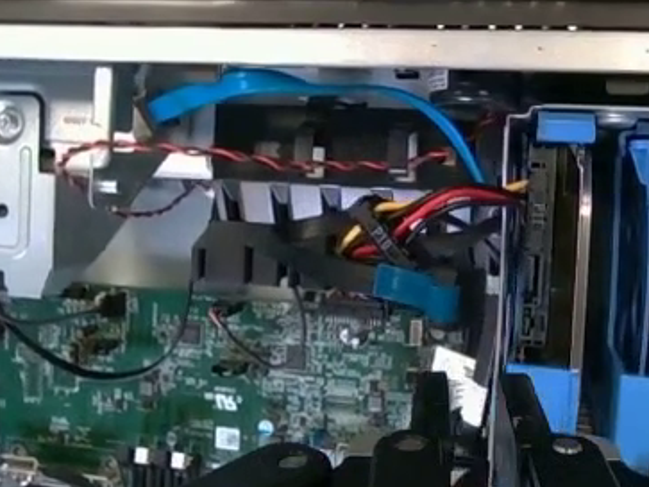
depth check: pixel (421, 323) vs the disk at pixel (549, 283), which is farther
pixel (421, 323)

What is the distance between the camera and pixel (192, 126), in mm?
286

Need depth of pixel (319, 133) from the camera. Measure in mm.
266

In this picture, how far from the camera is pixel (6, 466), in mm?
425

